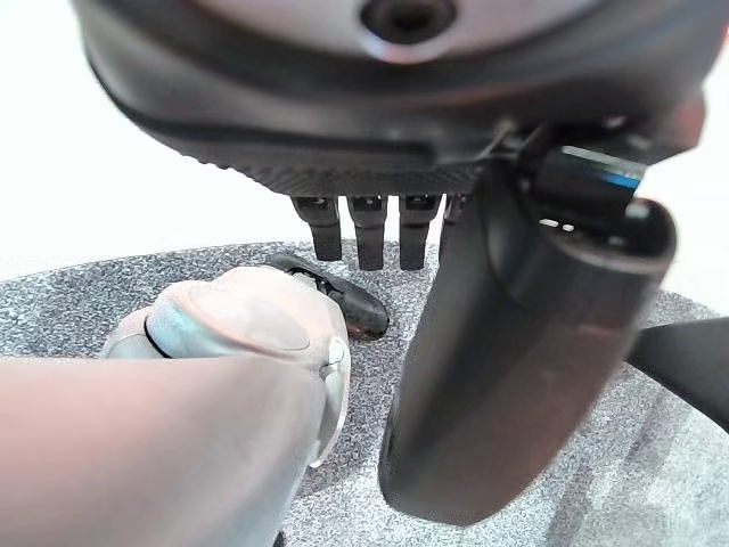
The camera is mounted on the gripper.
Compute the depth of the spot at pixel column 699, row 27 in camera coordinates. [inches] 1.6
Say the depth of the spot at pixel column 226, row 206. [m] 0.443
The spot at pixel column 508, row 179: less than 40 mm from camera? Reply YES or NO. NO
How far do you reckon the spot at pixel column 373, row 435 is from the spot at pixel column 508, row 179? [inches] 19.6
